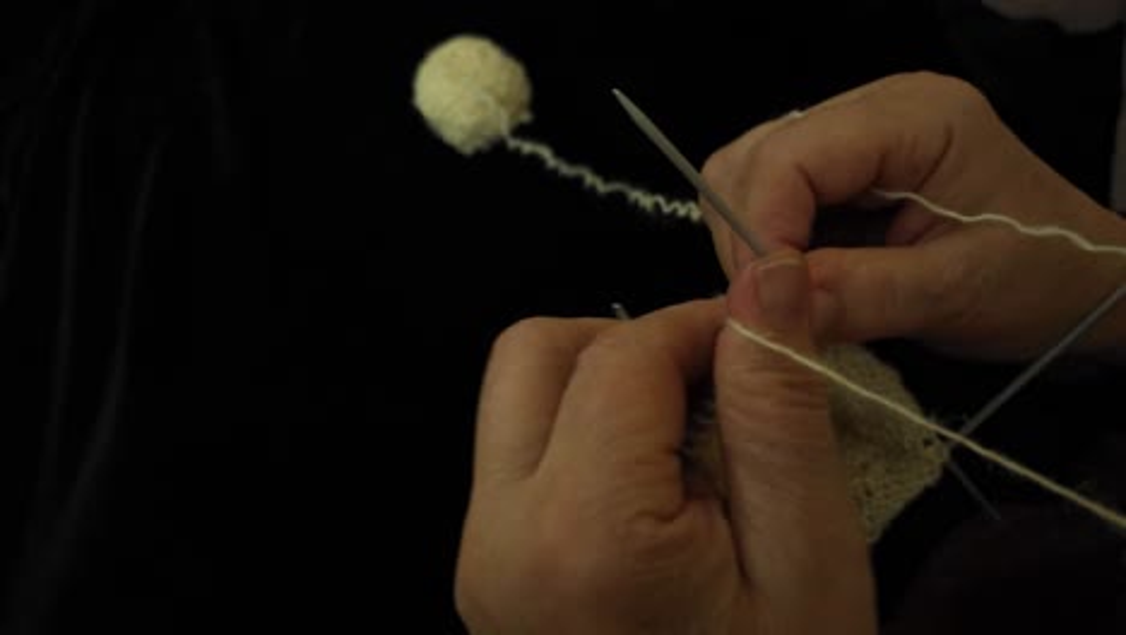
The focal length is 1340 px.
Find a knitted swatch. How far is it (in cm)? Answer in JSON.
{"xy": [860, 441], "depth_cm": 29.5}
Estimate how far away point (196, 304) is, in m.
0.37
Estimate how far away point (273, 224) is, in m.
0.38
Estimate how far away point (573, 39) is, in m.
0.39
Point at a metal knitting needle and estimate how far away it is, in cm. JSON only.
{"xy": [744, 234], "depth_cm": 26.6}
